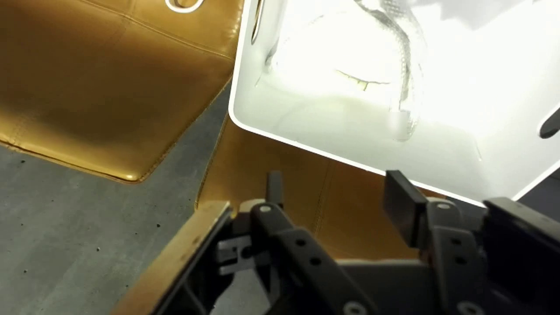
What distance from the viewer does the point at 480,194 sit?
1.392 ft

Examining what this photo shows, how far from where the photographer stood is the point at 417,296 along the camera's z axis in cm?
8.3

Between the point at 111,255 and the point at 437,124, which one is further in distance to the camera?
the point at 437,124

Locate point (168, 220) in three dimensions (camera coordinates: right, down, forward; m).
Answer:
(-0.182, 0.103, 0.525)

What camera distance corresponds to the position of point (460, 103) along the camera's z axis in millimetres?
495

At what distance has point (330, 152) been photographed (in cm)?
42.9

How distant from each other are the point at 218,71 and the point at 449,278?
0.475m

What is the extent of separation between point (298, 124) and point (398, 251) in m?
0.232

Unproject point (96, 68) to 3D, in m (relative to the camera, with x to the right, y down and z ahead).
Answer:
(-0.271, -0.133, 0.477)

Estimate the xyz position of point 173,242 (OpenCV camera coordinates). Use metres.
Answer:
(-0.034, 0.027, 0.103)

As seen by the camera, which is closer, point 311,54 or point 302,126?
point 302,126

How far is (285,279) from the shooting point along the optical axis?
9.8 cm

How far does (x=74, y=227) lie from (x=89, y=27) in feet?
1.029

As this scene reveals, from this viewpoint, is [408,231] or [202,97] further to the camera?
[202,97]

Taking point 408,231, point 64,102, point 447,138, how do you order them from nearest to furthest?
point 408,231 < point 64,102 < point 447,138

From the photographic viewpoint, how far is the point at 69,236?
462 millimetres

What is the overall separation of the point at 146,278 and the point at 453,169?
463mm

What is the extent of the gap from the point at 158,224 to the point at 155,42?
29.6 cm

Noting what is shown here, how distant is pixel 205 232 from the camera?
0.107 m

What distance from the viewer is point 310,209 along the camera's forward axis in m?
0.460

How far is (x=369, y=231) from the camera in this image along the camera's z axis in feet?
1.532

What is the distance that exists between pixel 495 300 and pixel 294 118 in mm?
393

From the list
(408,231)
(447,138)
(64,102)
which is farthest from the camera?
(447,138)
